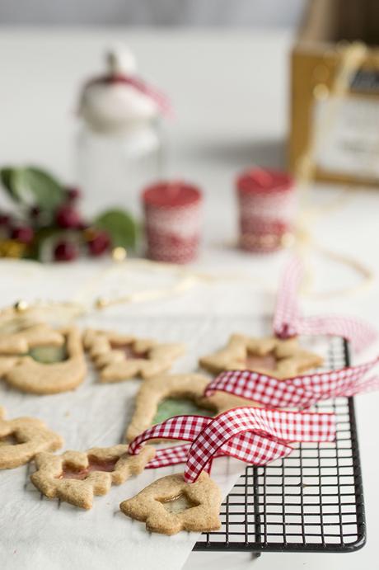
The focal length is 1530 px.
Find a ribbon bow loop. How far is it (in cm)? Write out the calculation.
Pixel: (234, 436)
Opposite edges: (128, 449), (334, 425)
Size in the image = sqrt((334 - 128)^2 + (449 - 425)^2) = 207 px
Real size: about 12.1 cm
Distance = focal length * real size / size in the image = 1530 * 12.1 / 207 = 89.4 cm
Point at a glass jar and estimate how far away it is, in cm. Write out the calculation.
Pixel: (117, 138)
Opposite edges: (112, 207), (123, 49)
Size in the image = sqrt((123 - 112)^2 + (207 - 49)^2) = 158 px
Real size: about 12.6 cm
Distance = focal length * real size / size in the image = 1530 * 12.6 / 158 = 122.0 cm
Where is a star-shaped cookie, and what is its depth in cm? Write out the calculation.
Pixel: (262, 357)
Opposite edges: (203, 357), (321, 359)
Size in the image = sqrt((321 - 203)^2 + (359 - 357)^2) = 118 px
Real size: about 7.7 cm
Distance = focal length * real size / size in the image = 1530 * 7.7 / 118 = 99.8 cm
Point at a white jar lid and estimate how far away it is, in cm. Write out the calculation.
Pixel: (117, 96)
Opposite edges: (108, 132), (128, 49)
Size in the image = sqrt((128 - 108)^2 + (132 - 49)^2) = 85 px
Real size: about 6.5 cm
Distance = focal length * real size / size in the image = 1530 * 6.5 / 85 = 117.0 cm
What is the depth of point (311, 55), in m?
1.24
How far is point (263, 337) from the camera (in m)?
1.01
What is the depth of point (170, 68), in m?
1.53
